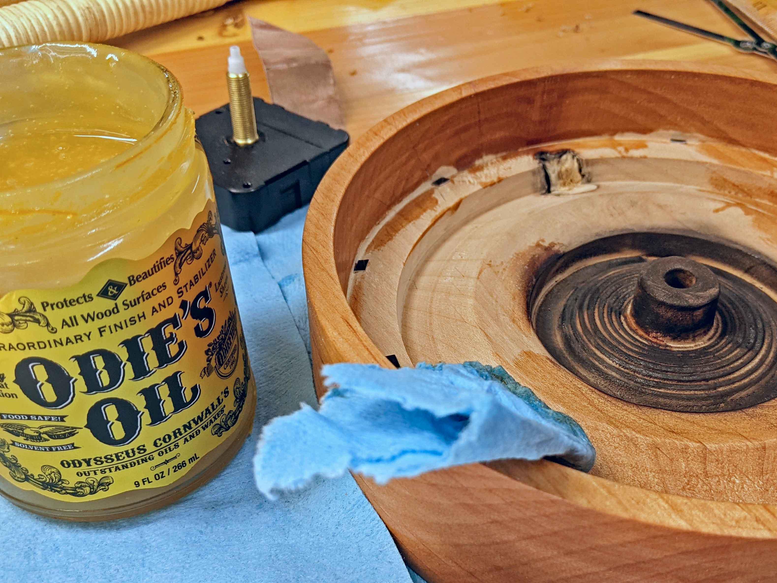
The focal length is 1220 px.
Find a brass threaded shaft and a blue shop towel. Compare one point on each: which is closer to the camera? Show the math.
Brass threaded shaft: pixel (242, 109), depth ≈ 45.5 cm
Blue shop towel: pixel (413, 425), depth ≈ 28.1 cm
Comparison: 28.1 < 45.5
Closer to the camera: blue shop towel
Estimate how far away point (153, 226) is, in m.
0.305
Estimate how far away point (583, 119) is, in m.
0.449
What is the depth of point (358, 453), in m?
0.272
